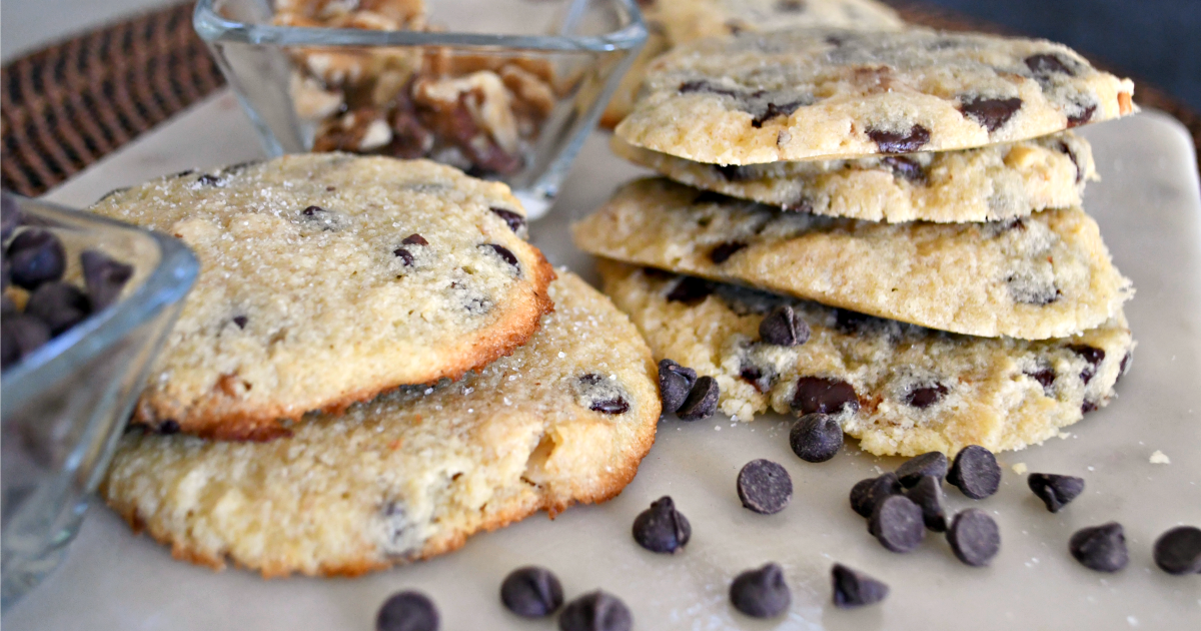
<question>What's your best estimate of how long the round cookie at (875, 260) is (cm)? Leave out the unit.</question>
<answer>9.1</answer>
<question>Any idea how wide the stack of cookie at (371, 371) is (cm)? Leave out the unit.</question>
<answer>6.9</answer>
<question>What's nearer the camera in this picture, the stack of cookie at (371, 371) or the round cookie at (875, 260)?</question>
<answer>stack of cookie</answer>
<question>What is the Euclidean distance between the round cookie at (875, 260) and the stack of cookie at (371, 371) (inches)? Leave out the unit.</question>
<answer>3.2</answer>
